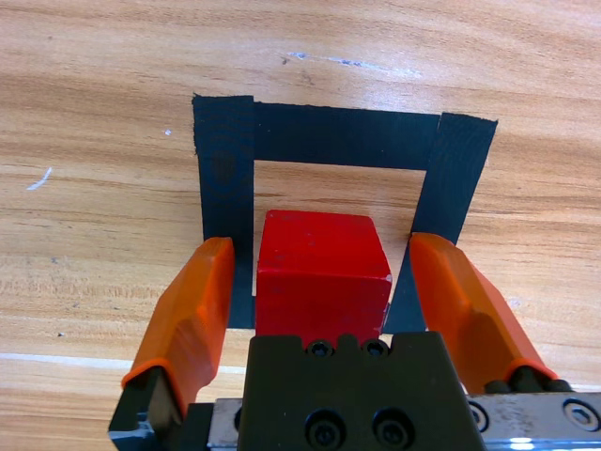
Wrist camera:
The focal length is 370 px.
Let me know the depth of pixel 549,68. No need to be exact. about 5 inches
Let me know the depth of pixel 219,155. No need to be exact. about 5 inches
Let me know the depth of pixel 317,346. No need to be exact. about 3 inches
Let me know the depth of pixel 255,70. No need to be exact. about 5 inches
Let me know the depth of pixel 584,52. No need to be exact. about 4 inches
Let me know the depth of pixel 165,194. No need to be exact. about 5 inches
